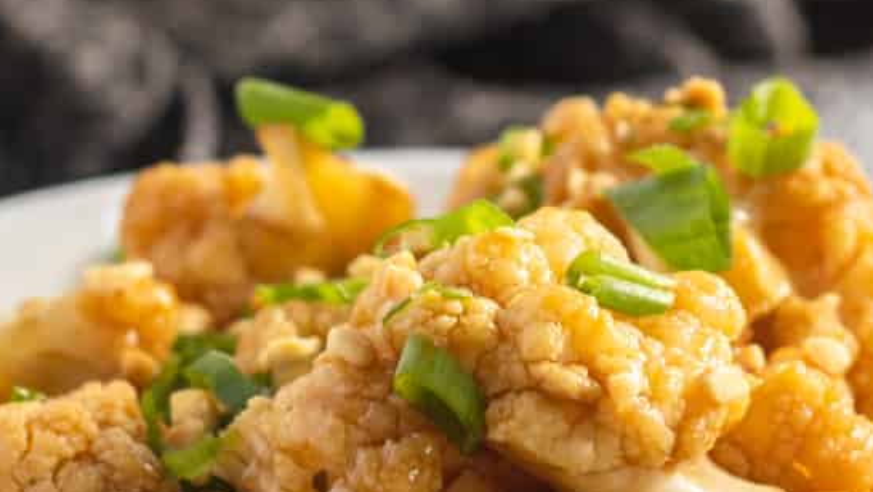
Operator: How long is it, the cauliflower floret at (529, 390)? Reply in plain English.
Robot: Best guess, 2.4 inches.
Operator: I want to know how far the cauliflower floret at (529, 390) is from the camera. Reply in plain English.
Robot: The cauliflower floret at (529, 390) sits about 23.9 inches away.
